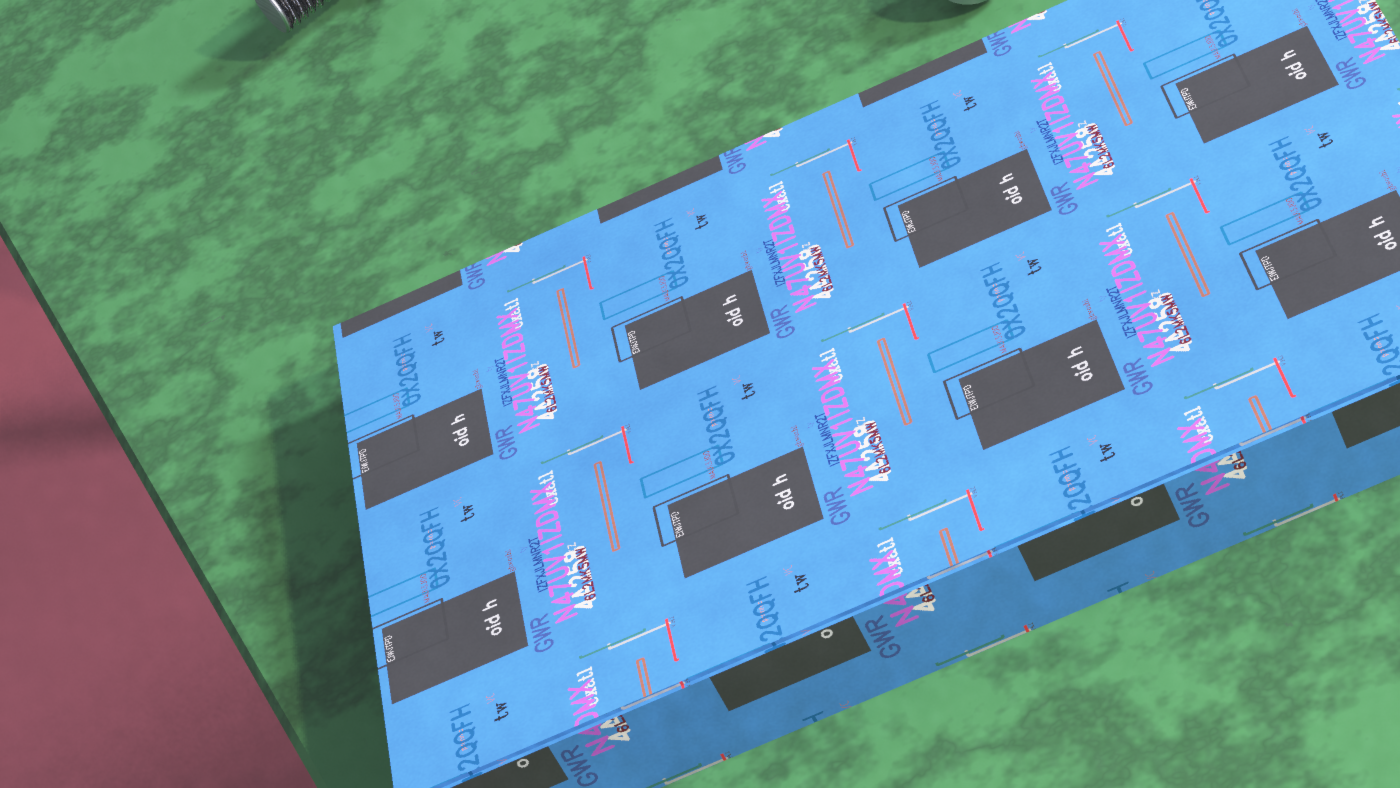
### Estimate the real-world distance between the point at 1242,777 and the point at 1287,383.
Roughly 83mm.

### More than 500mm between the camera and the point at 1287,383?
Yes.

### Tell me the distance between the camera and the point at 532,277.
Roughly 873mm.

